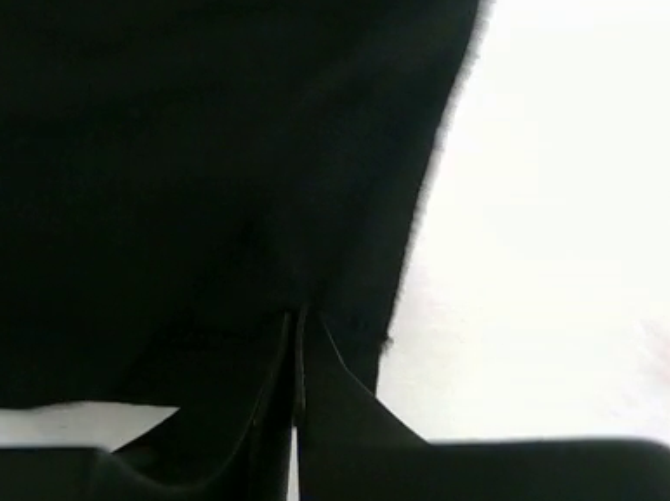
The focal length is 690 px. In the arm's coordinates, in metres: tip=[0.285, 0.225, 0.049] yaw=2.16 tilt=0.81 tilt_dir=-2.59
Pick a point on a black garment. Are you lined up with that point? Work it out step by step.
Black garment: at (108, 77)
Going straight down, the gripper lands at: (296, 312)
Error right in the image ≈ -0.042 m
Error up in the image ≈ 0.057 m
Image right, in the arm's axes = (cos(yaw), sin(yaw)) = (cos(2.16), sin(2.16)) = (-0.556, 0.831)
Image up, in the arm's axes = (-sin(yaw), cos(yaw)) = (-0.831, -0.556)
Move = error right * image right + error up * image up = -0.042 * (-0.556, 0.831) + 0.057 * (-0.831, -0.556) = (-0.024, -0.067) m
Goal = tip + move = (0.285, 0.225) + (-0.024, -0.067) = (0.261, 0.158) m
Distance to move = sqrt((-0.024)^2 + (-0.067)^2) = 0.071 m
Lined up (within 0.02 m)? 0.071 >= 0.02, so no
